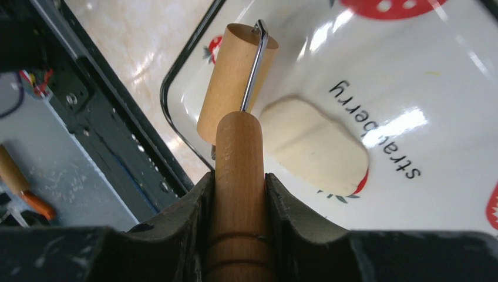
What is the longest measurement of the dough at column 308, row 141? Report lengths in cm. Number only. 11.5
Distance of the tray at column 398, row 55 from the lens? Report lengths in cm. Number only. 19.1
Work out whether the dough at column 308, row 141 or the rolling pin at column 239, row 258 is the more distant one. dough
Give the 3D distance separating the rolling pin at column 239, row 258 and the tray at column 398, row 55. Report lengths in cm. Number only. 18.7
